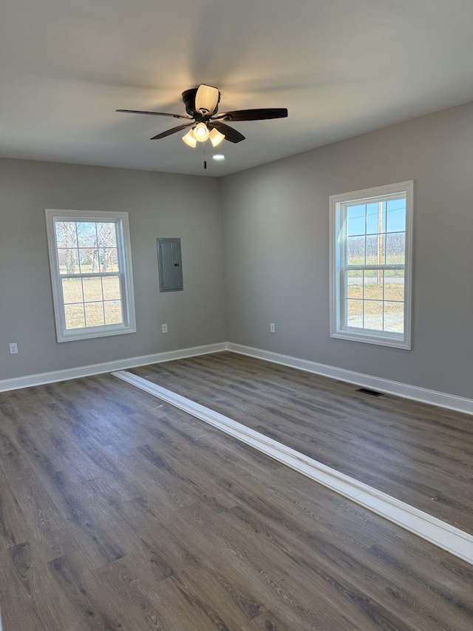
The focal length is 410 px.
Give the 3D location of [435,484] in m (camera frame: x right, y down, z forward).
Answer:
(1.21, 1.03, 2.49)

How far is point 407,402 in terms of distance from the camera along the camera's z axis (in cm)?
391

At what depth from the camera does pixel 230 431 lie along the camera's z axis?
340cm

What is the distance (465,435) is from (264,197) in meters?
3.65

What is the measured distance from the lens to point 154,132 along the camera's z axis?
12.6 ft

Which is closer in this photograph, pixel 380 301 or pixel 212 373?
pixel 380 301

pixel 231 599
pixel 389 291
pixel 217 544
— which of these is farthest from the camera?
pixel 389 291

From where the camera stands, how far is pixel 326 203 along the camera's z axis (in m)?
4.65

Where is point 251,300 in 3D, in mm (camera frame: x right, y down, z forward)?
(220, -214, 5934)

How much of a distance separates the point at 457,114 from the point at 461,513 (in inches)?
121

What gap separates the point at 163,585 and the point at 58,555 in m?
0.60

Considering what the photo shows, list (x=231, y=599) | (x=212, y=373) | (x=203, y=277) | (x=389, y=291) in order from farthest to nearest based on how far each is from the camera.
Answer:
(x=203, y=277)
(x=212, y=373)
(x=389, y=291)
(x=231, y=599)

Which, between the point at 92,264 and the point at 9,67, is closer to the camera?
the point at 9,67

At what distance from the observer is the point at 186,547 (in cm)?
204

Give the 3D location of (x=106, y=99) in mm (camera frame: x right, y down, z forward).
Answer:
(-966, -1607, 3047)

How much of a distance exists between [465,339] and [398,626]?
8.62 feet

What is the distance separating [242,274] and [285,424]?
3.00 metres

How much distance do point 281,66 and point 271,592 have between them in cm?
291

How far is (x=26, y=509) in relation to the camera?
2414 millimetres

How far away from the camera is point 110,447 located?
3197 millimetres

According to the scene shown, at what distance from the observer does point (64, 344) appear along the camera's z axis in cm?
512

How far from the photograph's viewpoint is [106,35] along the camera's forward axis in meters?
2.19
